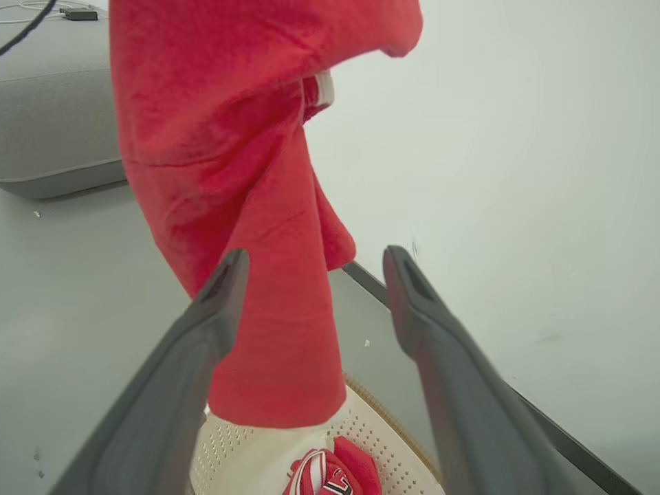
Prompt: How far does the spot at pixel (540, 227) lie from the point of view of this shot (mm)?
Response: 492

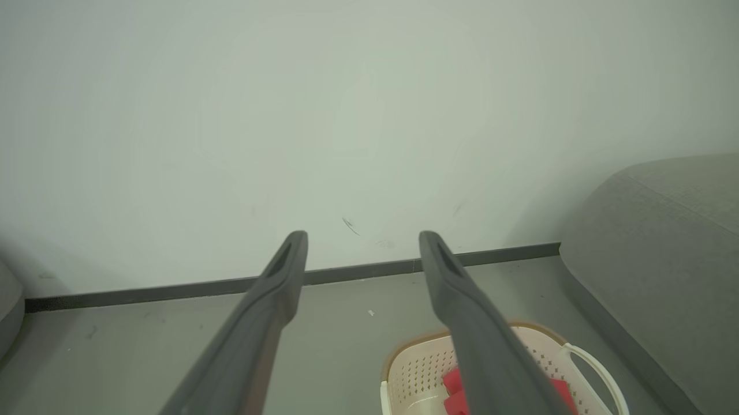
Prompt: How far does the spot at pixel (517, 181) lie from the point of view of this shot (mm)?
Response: 612

